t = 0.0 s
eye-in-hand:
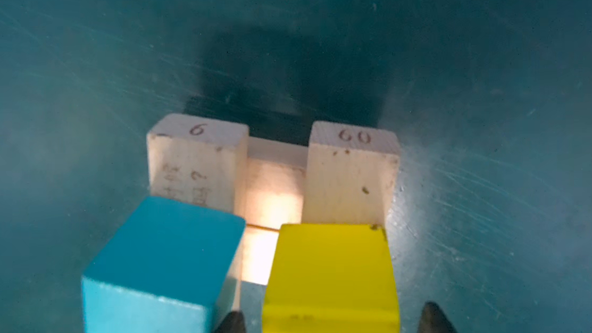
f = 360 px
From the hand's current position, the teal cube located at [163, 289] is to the left.
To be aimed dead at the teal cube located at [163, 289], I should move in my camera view up.
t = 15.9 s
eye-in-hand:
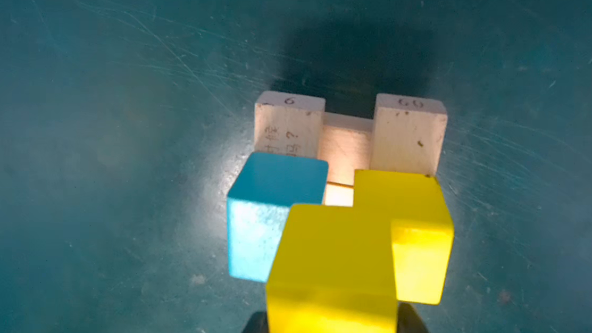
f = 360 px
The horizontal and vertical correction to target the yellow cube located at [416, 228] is 0.03 m to the right and 0.01 m up.
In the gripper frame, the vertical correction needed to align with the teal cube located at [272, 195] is 0.02 m up.
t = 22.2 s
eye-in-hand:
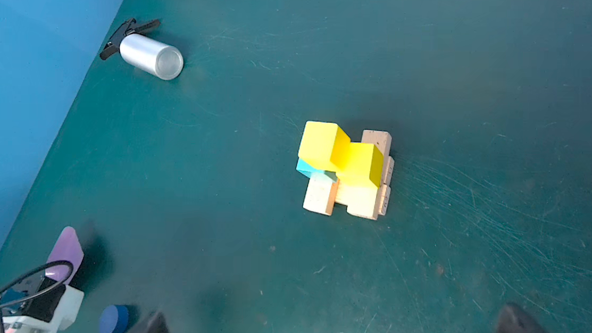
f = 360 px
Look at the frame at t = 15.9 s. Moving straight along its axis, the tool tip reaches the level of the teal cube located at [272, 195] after 0.03 m.
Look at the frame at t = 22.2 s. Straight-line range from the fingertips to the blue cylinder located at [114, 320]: 0.42 m.
